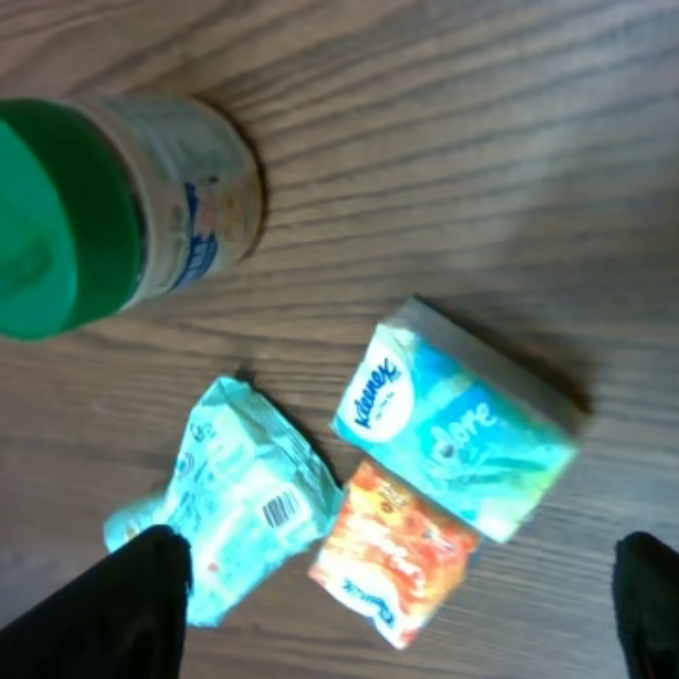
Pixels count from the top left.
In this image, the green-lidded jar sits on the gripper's left.
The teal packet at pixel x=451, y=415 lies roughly 4 inches from the fingertips.
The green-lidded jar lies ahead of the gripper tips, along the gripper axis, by 3 inches.
